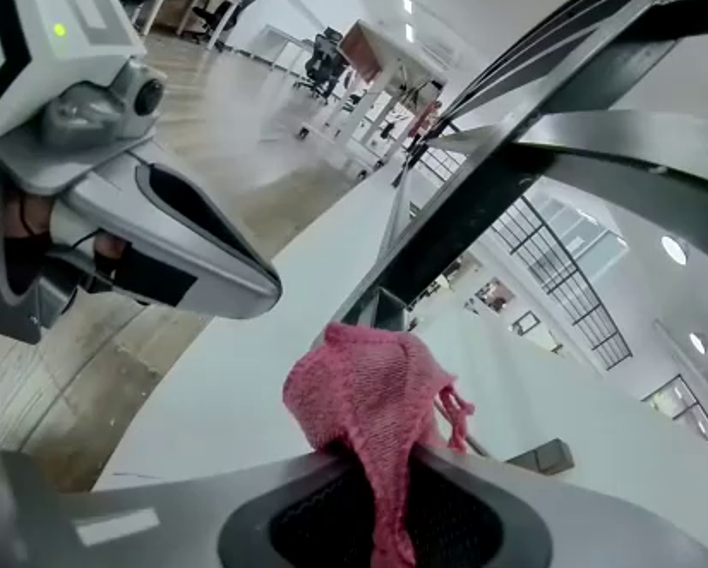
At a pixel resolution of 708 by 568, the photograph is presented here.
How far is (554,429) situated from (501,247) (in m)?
3.296

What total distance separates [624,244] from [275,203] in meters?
6.091

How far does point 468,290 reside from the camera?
4305 millimetres

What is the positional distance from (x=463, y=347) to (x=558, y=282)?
11.638ft

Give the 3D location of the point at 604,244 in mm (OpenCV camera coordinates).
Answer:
(5105, -1031, 3919)

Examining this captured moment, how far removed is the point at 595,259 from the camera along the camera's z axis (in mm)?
3944

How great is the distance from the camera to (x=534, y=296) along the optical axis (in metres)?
3.833

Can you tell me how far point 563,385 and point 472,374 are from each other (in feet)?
2.506

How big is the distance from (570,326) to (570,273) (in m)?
1.142

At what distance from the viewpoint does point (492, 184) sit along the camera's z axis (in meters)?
0.170

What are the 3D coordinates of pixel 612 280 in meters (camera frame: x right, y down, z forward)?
(5.049, -0.263, 3.627)

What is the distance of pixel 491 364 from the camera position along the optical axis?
168.0 centimetres

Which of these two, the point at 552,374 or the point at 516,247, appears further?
the point at 516,247

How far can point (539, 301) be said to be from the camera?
3860 millimetres

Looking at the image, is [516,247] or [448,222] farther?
[516,247]

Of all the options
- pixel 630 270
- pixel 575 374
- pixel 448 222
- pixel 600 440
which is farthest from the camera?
pixel 630 270

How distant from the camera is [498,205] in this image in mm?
175

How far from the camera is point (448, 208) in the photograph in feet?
0.613

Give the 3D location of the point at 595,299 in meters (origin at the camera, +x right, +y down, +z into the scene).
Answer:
(4.755, 0.146, 3.809)

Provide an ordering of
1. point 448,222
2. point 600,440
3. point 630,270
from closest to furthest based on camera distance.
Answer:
point 448,222 < point 600,440 < point 630,270

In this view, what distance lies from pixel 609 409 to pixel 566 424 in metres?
0.235

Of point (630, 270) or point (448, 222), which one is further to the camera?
point (630, 270)

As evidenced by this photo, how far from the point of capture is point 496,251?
3.648 m
